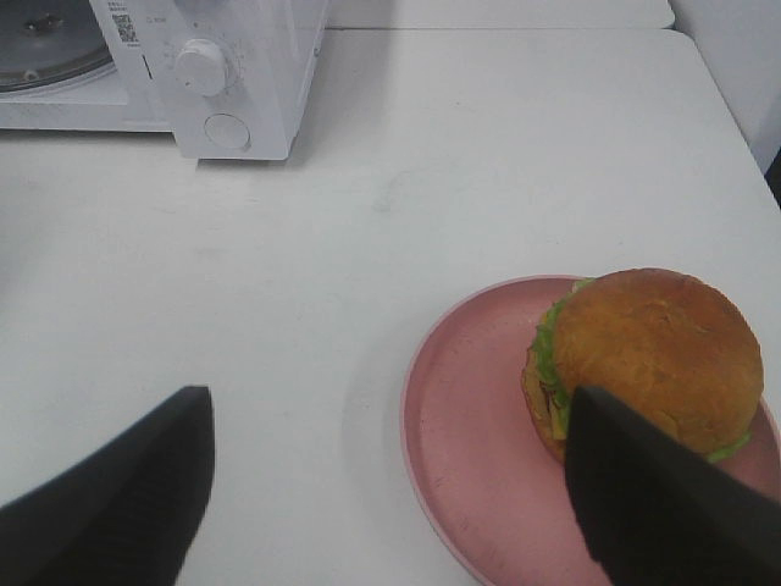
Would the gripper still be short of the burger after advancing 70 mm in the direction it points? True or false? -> True.
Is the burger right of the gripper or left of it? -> Right.
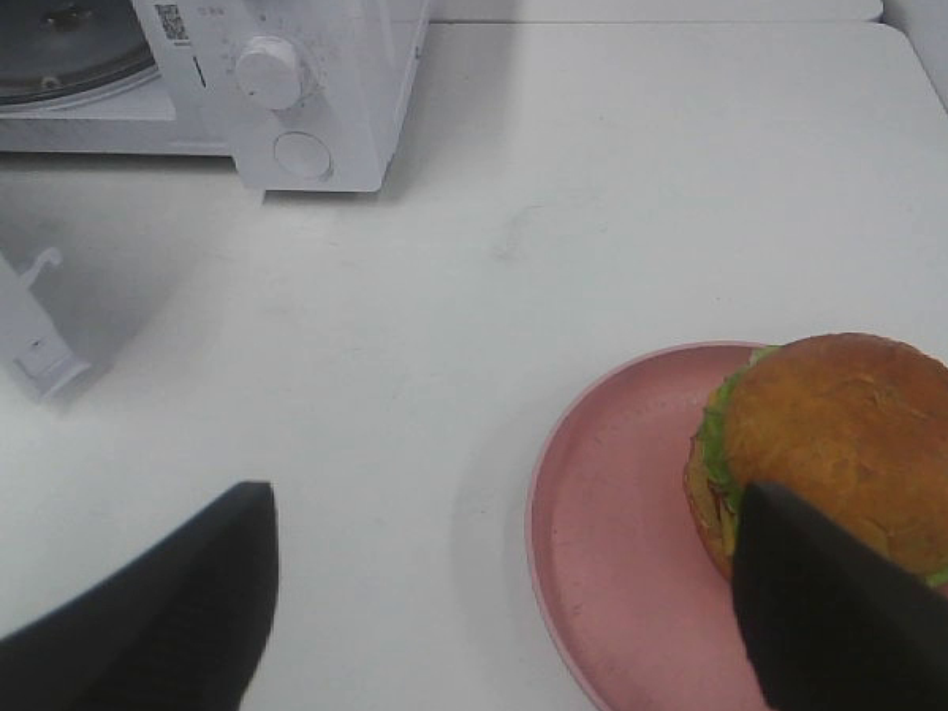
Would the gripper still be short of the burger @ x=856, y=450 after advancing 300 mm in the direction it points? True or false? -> False.
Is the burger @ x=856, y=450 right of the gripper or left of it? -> Right.
